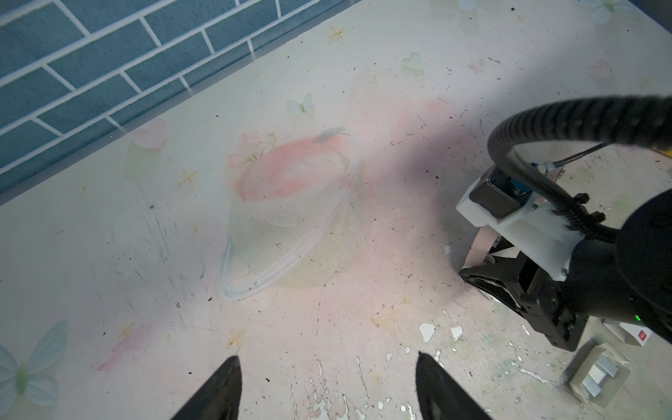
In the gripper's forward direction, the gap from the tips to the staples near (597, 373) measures 109 millimeters.
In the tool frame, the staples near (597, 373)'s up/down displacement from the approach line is 173 millimeters down.
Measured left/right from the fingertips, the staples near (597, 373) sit 317 millimeters right.
